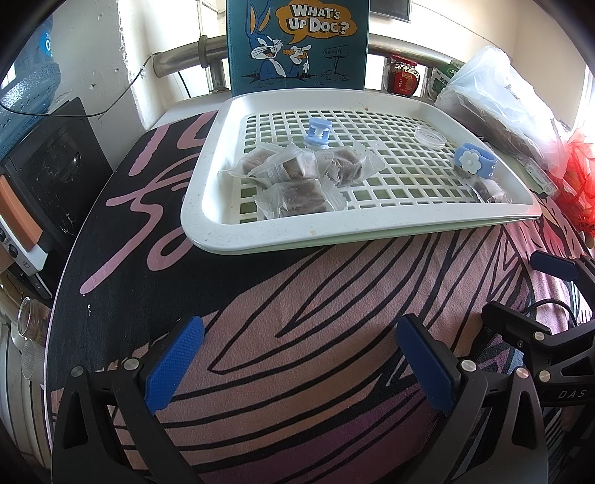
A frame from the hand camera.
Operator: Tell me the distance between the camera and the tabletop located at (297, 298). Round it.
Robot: ~12cm.
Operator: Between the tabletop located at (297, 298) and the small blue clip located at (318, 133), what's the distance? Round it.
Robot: ~14cm.
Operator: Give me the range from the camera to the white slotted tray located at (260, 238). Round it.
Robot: ~10cm.
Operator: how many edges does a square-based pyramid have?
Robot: eight edges
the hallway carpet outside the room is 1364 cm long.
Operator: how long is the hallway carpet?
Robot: 1364 cm
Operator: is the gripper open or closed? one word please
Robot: open
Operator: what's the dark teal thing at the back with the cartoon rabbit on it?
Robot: it's a flat panel or box with a cartoon rabbit and a speech bubble printed on it.
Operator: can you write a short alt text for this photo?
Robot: a robot gripper faces a white slotted tray holding small clear packets and a few little plastic pieces on a patterned table.
